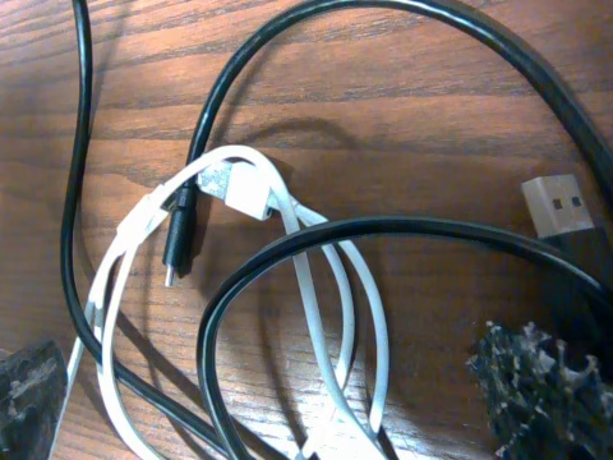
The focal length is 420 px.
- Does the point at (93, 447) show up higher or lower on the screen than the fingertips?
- lower
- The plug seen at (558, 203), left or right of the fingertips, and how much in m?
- right 0.067 meters
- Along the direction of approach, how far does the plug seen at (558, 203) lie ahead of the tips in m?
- approx. 0.015 meters
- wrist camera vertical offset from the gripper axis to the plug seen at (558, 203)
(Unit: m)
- up 0.038 meters
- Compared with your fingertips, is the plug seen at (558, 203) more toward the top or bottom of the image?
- top
